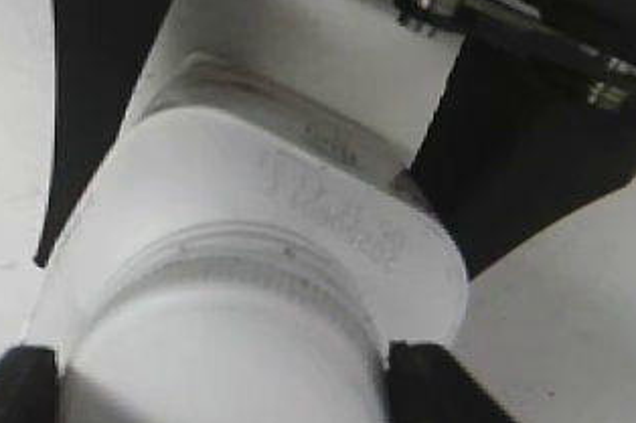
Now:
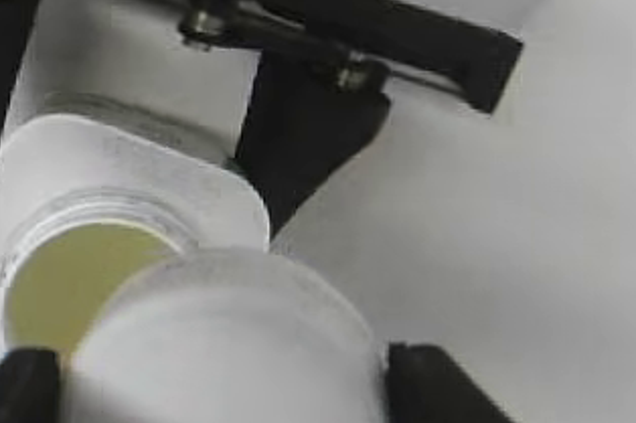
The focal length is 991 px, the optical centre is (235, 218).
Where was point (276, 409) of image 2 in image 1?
moved
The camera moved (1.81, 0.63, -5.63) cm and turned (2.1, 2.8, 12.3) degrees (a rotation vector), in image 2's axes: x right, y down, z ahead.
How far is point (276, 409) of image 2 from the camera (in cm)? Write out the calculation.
Match in image 1: it moved, so can't triangulate
Depth ≈ 11.4 cm
